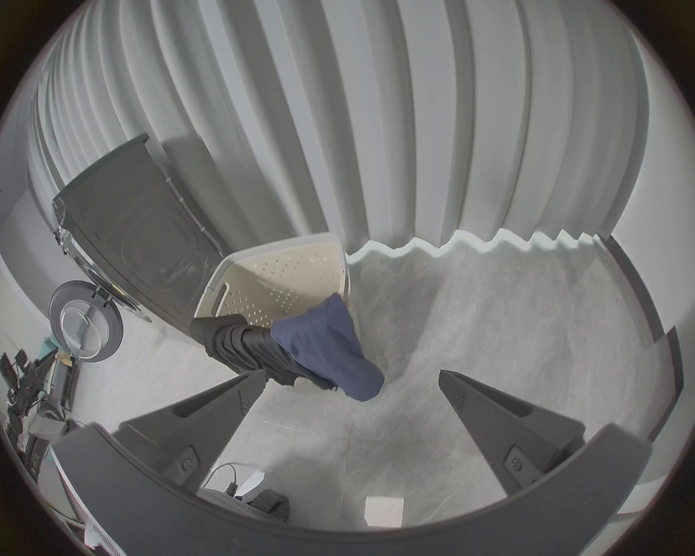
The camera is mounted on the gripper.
nearer to lens (the spot at pixel (391, 215) / the spot at pixel (426, 361)): The spot at pixel (426, 361).
measured depth of the spot at pixel (406, 312): 26.0 in.
farther from viewpoint the spot at pixel (484, 295) vs the spot at pixel (468, 134): The spot at pixel (484, 295).
